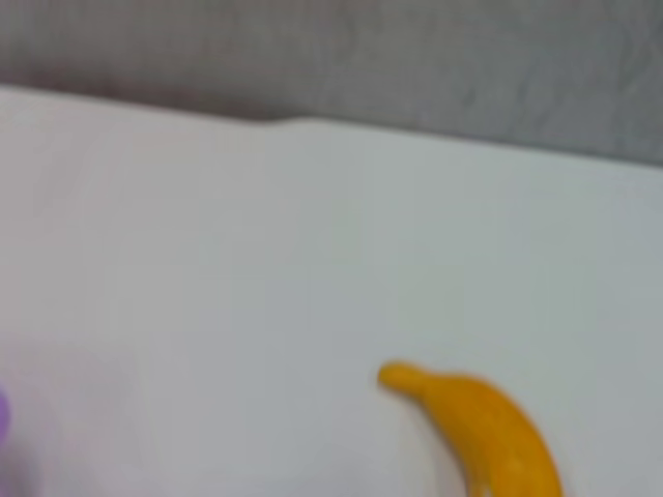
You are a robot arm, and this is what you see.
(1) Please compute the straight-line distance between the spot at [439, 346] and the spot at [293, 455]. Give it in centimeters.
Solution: 11.0 centimetres
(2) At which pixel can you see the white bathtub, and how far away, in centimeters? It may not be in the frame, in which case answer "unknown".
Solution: unknown
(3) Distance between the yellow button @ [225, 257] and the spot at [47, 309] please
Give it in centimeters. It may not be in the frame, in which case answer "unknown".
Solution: unknown
